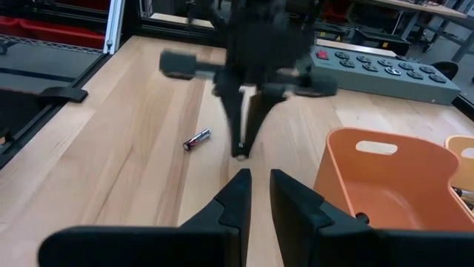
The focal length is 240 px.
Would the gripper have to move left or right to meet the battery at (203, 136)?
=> Left.
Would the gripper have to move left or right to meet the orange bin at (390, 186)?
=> Right.
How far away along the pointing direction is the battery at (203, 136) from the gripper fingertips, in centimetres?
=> 20 centimetres.
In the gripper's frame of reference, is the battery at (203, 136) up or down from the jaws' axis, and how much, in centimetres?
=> 6 centimetres down.
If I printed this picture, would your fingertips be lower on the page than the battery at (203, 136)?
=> Yes.
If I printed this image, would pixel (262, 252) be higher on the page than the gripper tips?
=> No.
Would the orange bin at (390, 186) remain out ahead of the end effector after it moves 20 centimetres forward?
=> No.
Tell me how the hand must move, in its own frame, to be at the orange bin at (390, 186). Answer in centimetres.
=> 17 centimetres right, 10 centimetres down, 14 centimetres forward.
